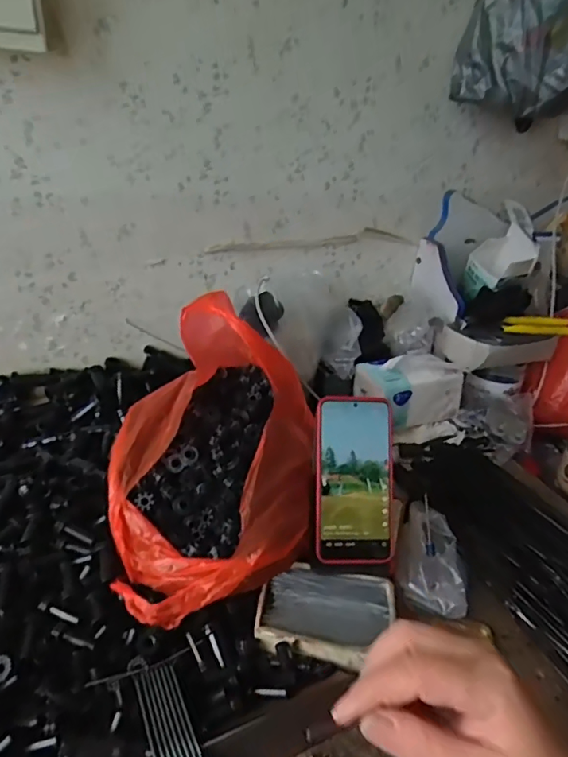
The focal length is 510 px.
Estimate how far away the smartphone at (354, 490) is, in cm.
51.7
